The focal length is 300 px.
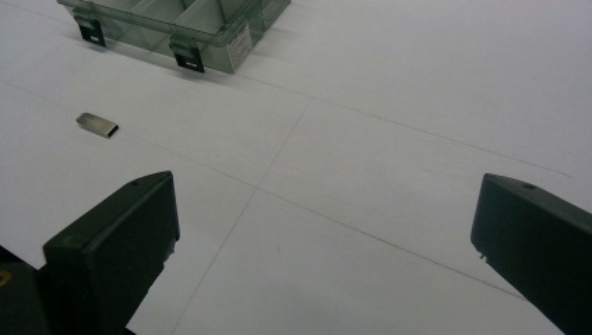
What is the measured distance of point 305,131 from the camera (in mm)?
236

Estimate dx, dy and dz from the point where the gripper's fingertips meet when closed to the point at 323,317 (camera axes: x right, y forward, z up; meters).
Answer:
(0.007, 0.057, -0.078)

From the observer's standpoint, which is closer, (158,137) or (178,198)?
(178,198)

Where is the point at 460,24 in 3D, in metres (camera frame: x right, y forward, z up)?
(0.160, 0.293, 0.139)

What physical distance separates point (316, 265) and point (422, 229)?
0.071 m

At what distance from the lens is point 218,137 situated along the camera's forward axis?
0.782ft

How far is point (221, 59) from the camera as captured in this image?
259 millimetres

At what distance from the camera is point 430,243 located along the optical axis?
0.613 feet

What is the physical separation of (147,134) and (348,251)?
18.1 cm

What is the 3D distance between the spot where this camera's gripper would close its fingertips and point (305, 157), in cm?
11.3

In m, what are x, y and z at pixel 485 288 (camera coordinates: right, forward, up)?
(0.108, 0.172, -0.069)

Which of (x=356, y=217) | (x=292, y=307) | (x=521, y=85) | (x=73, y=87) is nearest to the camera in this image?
(x=292, y=307)

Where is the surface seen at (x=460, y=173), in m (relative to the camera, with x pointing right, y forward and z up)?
(0.114, 0.210, -0.005)

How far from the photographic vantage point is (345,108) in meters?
0.246

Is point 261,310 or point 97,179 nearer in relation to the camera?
point 261,310

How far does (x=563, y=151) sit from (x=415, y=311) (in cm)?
16.1

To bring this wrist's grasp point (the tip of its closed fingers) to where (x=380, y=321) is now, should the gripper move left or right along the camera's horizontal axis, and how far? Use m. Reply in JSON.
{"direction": "right", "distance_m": 0.038}

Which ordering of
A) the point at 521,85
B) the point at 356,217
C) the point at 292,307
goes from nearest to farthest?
the point at 292,307 → the point at 356,217 → the point at 521,85

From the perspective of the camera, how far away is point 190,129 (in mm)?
245

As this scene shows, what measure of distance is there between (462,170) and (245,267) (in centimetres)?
16.1

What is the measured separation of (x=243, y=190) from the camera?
0.213 meters

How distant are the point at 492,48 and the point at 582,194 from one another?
14.7cm

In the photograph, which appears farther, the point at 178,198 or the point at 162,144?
the point at 162,144

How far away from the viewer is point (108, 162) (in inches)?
9.20

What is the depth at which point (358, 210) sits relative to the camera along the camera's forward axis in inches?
7.91

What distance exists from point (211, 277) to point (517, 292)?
0.581 feet

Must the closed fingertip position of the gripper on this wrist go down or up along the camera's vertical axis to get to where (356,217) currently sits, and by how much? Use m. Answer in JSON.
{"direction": "down", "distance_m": 0.026}
